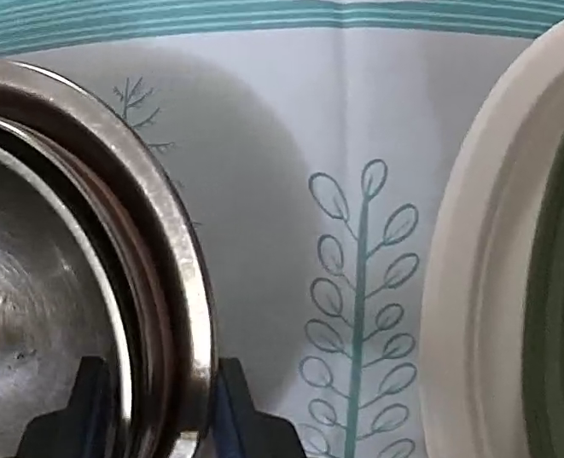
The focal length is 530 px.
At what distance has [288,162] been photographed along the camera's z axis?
0.567ft

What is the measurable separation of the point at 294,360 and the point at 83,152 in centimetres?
9.5

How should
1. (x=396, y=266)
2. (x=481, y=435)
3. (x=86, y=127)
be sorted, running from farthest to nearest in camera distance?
(x=396, y=266)
(x=481, y=435)
(x=86, y=127)

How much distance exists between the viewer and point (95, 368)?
0.326ft

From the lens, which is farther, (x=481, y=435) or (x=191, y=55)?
(x=191, y=55)

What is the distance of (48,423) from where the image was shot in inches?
3.23

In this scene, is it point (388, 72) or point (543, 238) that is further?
point (388, 72)

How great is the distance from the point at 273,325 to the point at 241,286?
1.6 centimetres

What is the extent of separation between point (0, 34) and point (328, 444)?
0.21m

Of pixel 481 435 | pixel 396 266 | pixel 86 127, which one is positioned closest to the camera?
pixel 86 127

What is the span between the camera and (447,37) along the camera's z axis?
17.3 cm

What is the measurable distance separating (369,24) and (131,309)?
13.3 centimetres

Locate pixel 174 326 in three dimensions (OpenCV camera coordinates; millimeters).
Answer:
(-23, 21, 108)

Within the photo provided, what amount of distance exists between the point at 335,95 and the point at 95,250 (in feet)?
0.35

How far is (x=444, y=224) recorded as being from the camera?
150 millimetres

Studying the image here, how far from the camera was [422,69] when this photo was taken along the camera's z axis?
172 millimetres

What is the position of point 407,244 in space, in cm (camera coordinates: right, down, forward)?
(4.1, 0.5, 16.6)

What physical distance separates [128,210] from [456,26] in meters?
0.14

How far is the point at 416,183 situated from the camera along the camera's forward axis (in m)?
0.17

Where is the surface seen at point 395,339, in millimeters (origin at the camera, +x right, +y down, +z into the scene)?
(37, 35, 163)

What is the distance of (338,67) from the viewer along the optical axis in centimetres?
17.5

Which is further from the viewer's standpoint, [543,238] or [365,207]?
[365,207]

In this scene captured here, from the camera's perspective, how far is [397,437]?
0.16 metres
